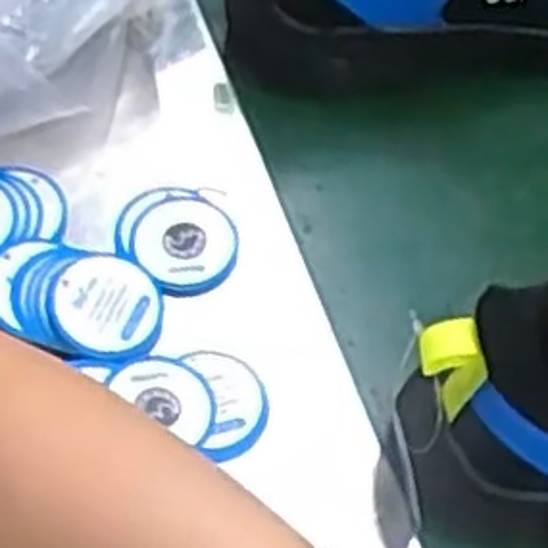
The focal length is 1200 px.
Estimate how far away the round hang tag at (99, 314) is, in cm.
52.5
